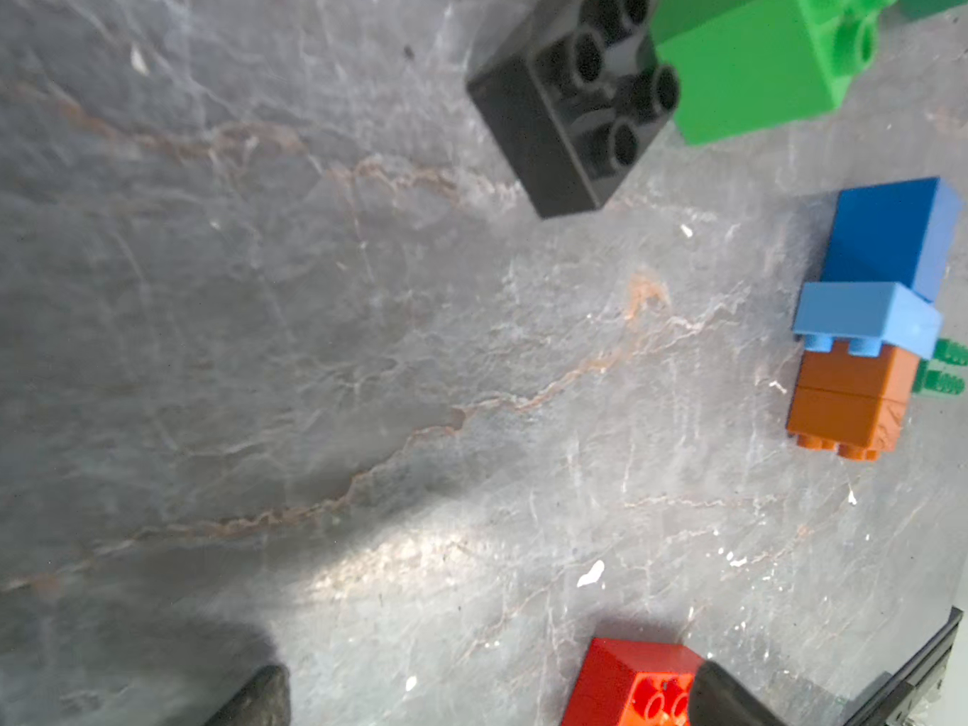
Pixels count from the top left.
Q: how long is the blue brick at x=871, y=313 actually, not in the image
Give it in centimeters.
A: 6.3 cm
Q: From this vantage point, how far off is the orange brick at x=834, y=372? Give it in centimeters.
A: 19.8 cm
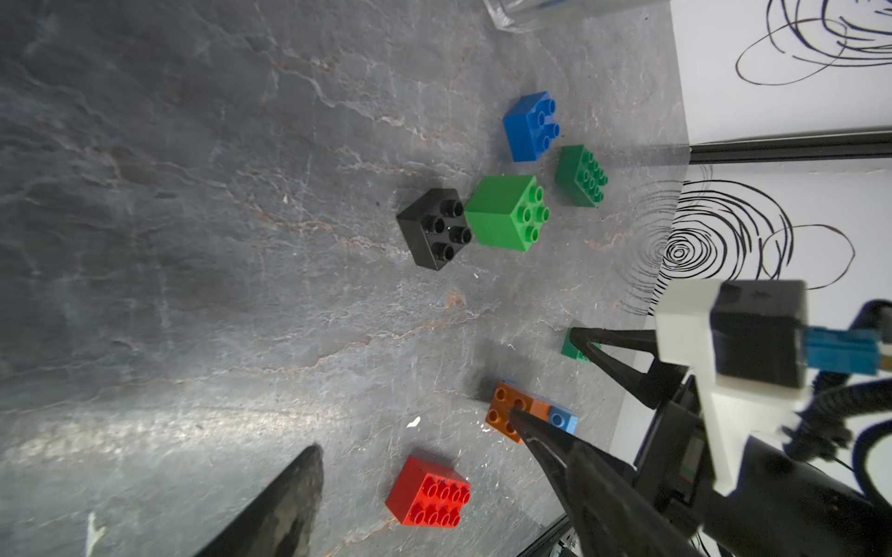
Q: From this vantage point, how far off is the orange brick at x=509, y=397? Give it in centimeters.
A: 24.8 cm
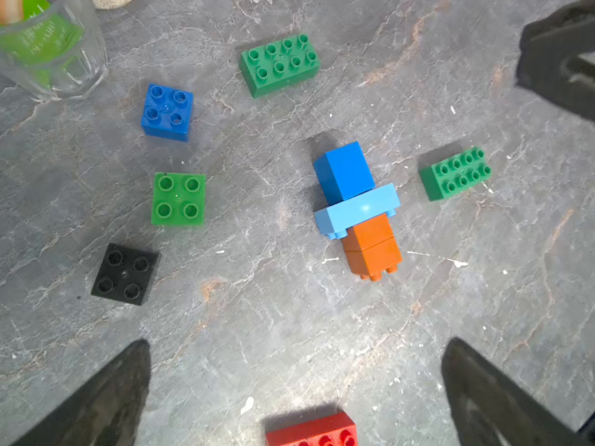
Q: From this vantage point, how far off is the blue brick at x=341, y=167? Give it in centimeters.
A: 24.4 cm
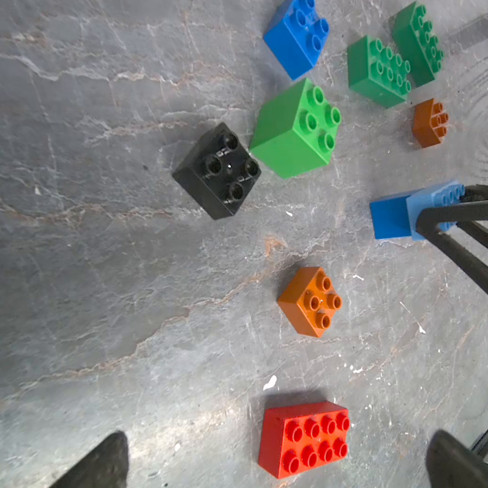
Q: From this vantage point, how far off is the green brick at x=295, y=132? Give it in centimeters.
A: 16.3 cm
